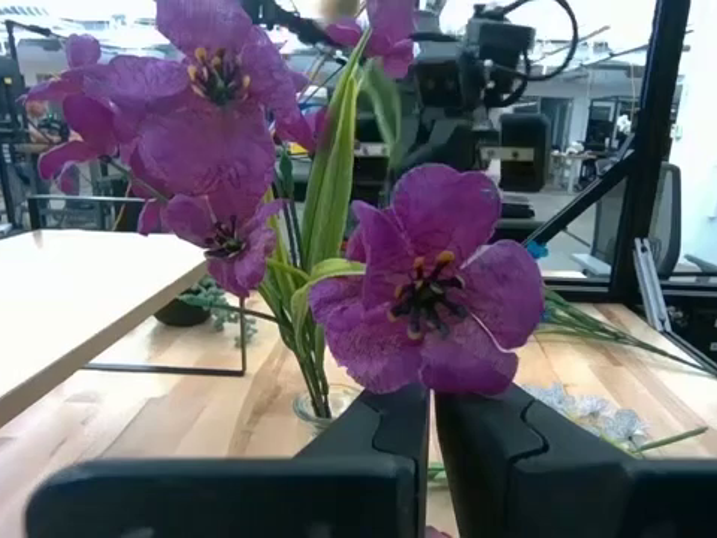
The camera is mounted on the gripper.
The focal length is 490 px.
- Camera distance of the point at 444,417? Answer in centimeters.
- 8.7 cm
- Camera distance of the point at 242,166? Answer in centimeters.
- 13.2 cm
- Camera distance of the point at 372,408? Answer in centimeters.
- 7.1 cm
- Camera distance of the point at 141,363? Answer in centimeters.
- 51.8 cm
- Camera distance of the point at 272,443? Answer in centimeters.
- 38.8 cm
